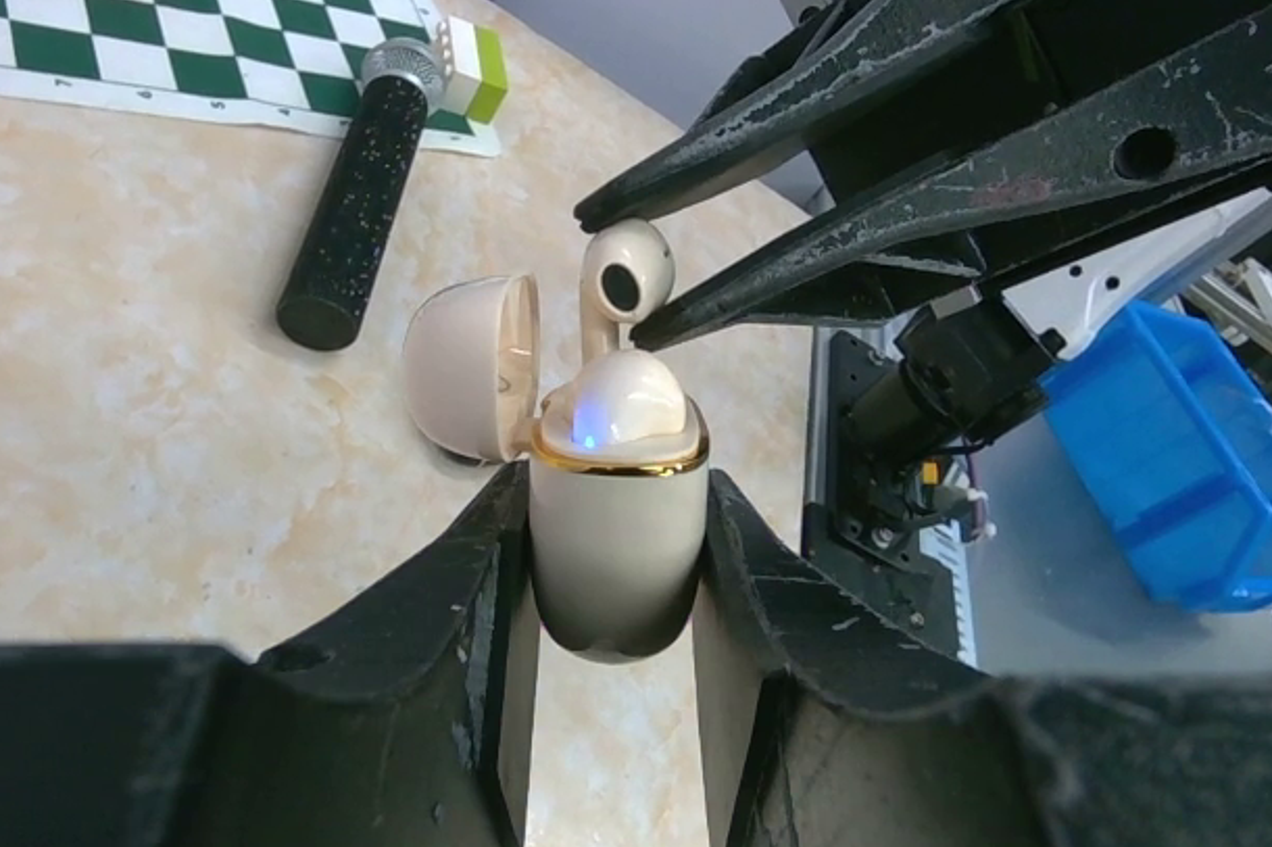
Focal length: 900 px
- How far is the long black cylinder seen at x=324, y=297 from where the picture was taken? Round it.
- Around 0.41 metres.
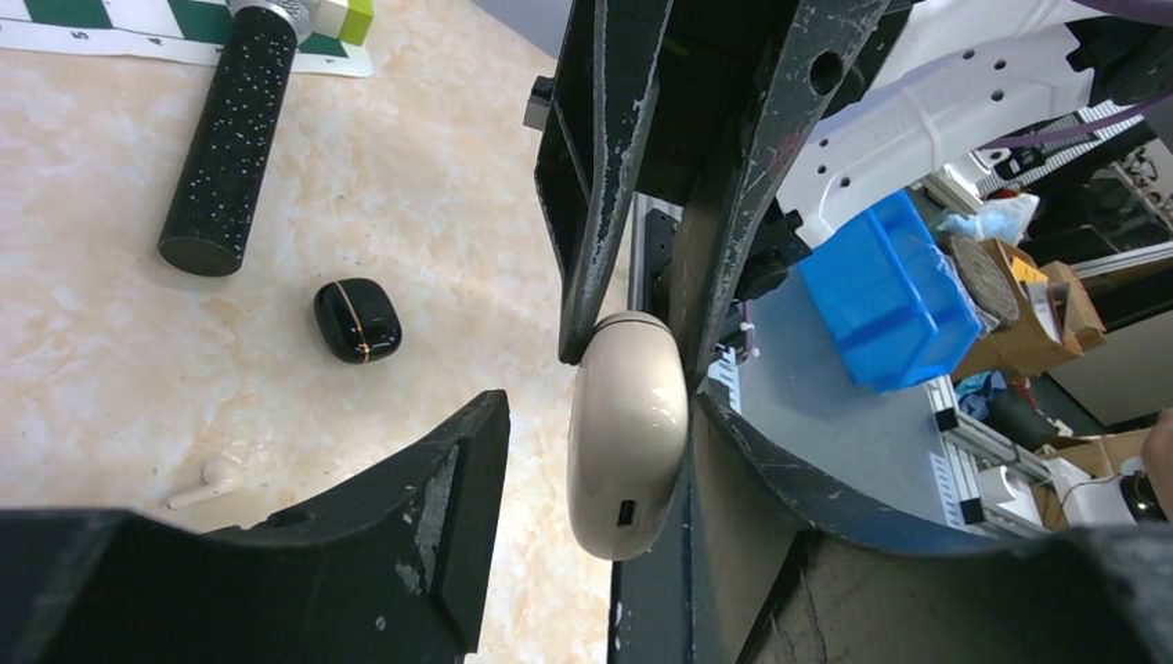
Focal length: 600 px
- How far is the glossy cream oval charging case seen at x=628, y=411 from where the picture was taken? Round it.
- Around 0.11 metres.
